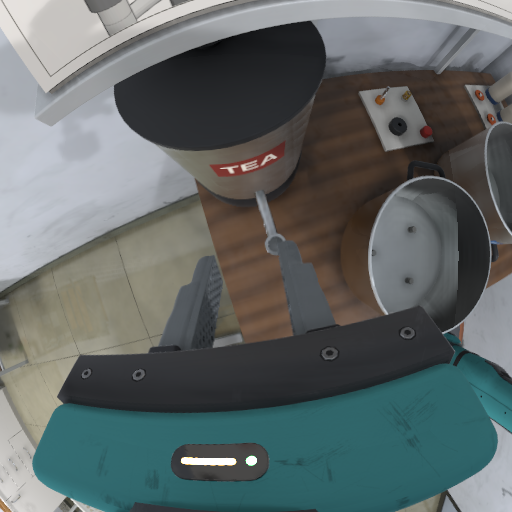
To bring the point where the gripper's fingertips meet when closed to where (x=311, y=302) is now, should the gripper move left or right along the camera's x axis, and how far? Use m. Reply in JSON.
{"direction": "right", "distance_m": 0.025}

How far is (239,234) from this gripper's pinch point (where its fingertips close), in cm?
34.5

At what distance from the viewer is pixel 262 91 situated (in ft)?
0.569

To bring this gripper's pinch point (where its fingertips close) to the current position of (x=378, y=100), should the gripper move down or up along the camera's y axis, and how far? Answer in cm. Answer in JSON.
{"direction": "up", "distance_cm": 33.6}

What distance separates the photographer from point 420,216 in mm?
438

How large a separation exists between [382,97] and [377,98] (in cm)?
1.3

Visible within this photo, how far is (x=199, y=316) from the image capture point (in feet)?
0.335

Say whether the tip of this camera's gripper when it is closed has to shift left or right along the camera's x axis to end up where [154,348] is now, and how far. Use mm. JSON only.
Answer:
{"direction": "left", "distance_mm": 32}

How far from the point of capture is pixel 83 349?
1315 mm

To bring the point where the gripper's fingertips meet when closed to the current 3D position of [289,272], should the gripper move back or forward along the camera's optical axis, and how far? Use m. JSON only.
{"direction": "back", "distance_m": 0.037}

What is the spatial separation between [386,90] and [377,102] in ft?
0.149

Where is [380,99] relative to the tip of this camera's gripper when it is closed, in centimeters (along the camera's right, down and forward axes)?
(27.0, -33.9, 28.3)

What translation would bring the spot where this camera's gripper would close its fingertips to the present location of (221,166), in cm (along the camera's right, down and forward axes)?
(-3.0, -9.3, 9.1)

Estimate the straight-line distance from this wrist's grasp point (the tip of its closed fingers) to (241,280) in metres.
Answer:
0.347

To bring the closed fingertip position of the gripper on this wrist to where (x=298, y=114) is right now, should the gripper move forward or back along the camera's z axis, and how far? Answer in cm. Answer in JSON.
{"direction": "forward", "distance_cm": 4.4}

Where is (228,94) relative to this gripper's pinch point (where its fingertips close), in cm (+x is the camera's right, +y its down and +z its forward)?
(-1.7, -13.0, 2.1)

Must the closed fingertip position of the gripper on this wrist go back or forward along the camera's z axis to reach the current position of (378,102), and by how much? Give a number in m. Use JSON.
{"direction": "forward", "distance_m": 0.290}

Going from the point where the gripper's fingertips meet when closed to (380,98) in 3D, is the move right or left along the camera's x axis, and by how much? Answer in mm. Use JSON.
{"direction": "right", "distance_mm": 269}

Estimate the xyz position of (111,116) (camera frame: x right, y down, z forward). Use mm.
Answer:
(-283, -273, 398)
